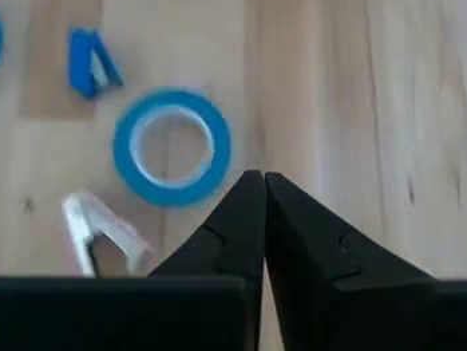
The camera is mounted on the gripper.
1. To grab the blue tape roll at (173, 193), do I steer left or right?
left
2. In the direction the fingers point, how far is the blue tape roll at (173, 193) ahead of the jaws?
9.7 cm
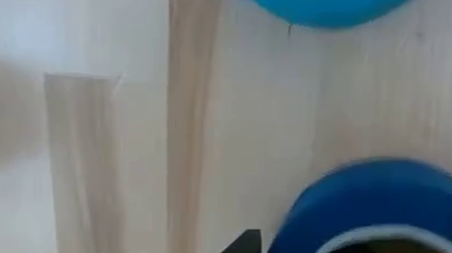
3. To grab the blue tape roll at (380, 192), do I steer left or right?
right
